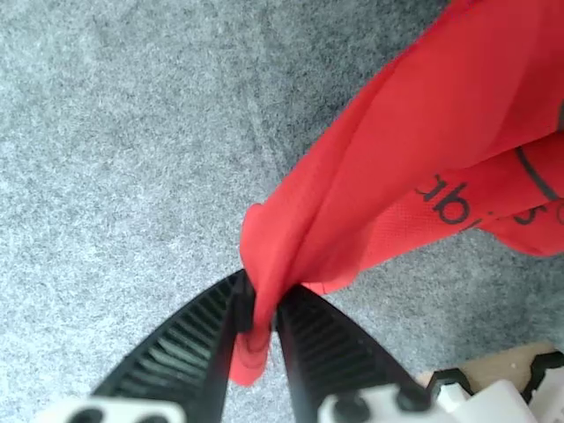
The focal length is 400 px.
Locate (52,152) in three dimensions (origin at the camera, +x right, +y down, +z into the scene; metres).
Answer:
(-0.119, -0.031, 0.208)

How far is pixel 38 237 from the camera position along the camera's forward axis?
0.224m

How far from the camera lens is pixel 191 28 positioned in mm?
183

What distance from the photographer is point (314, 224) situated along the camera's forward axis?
0.123 meters

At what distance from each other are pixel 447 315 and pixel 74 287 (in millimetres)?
209

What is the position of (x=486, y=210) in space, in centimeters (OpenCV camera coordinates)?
(8.3, -0.1, 16.2)

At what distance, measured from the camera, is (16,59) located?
0.195 m

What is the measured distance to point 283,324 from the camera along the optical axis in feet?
0.377

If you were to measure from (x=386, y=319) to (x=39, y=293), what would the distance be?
7.91 inches

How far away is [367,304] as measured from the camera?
21.6 centimetres

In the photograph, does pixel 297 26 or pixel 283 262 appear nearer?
pixel 283 262

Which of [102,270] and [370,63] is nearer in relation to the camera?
[370,63]

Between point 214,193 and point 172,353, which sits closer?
point 172,353

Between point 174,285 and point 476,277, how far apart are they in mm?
162

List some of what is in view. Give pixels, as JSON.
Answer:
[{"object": "red shirt", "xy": [397, 158]}]

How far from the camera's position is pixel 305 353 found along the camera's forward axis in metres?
0.096

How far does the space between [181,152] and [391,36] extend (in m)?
0.113

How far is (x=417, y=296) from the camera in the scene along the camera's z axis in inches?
8.33
